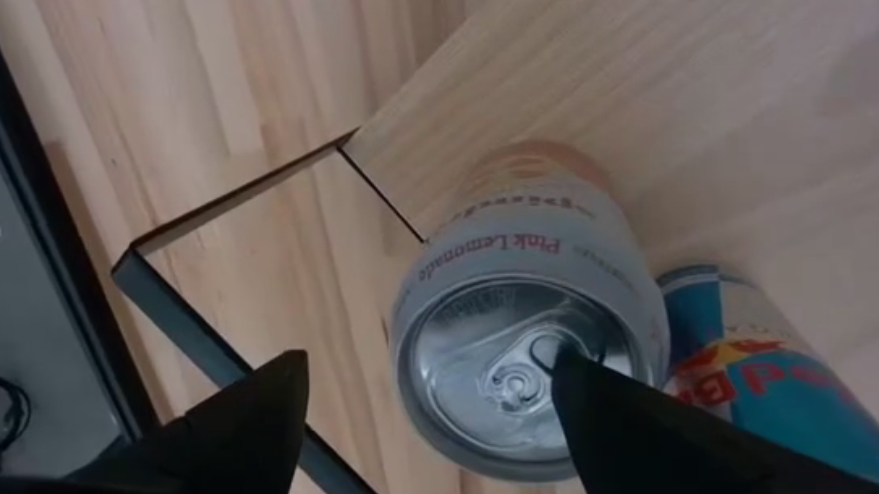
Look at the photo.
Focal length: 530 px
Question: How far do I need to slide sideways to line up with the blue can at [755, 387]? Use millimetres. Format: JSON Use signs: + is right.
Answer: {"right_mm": 86}

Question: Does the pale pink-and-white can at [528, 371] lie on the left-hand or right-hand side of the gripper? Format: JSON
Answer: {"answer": "right"}

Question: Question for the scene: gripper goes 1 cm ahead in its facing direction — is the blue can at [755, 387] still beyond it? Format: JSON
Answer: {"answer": true}

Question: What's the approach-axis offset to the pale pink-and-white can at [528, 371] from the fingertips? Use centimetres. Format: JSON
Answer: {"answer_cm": 0.7}

